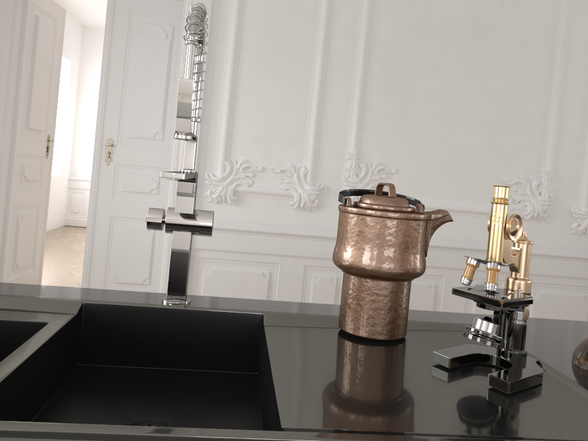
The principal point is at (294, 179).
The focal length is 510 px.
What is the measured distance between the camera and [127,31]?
12.6 feet

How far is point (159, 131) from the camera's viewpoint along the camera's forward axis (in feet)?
12.7

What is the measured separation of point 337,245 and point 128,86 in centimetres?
331

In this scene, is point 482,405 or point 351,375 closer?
point 482,405

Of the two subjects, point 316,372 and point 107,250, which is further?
point 107,250

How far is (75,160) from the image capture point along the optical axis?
830cm

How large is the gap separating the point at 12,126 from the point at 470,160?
336 cm

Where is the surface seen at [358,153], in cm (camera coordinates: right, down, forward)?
(44, -18, 348)

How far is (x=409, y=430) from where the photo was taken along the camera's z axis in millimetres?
593

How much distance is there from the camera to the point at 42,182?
428cm

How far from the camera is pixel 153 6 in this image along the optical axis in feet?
12.7

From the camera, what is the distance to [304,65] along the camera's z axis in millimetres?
3430

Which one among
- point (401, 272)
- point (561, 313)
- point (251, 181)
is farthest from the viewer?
point (561, 313)

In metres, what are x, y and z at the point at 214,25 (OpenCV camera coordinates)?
(-0.53, -1.02, 3.36)

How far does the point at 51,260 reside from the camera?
5.51 meters

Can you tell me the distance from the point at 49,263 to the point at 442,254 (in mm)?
4066

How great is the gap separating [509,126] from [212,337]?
10.5 feet

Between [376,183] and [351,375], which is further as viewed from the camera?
[376,183]

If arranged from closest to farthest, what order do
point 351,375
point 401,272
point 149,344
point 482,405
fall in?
1. point 482,405
2. point 351,375
3. point 401,272
4. point 149,344

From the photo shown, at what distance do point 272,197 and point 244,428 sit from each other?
2652 mm

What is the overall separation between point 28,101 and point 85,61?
475 cm

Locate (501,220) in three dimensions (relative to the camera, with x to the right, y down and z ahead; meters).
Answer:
(0.32, 0.06, 0.77)

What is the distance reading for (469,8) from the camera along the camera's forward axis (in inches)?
140
